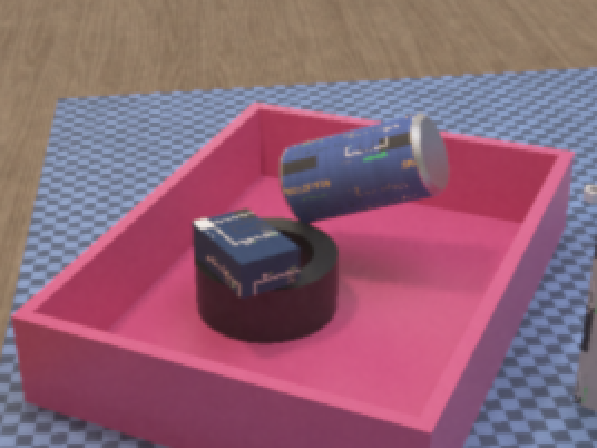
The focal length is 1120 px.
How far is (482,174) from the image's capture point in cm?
101.1

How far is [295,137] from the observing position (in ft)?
3.51

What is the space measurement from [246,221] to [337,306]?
10.4cm

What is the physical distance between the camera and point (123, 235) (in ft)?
2.85

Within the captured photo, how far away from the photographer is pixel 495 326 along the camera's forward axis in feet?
2.58

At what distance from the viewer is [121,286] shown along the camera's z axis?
881 millimetres

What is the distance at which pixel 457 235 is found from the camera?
100.1 centimetres

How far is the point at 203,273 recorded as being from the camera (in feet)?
2.81

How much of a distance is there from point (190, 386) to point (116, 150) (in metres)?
0.49

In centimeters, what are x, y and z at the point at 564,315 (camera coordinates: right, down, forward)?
(20.6, 7.1, 89.7)

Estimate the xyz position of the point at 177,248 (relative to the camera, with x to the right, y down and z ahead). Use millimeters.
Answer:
(-105, 21, 961)

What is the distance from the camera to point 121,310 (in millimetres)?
889

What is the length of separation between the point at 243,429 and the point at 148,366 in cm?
7.5

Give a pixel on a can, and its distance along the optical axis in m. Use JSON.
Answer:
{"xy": [364, 170], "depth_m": 0.873}
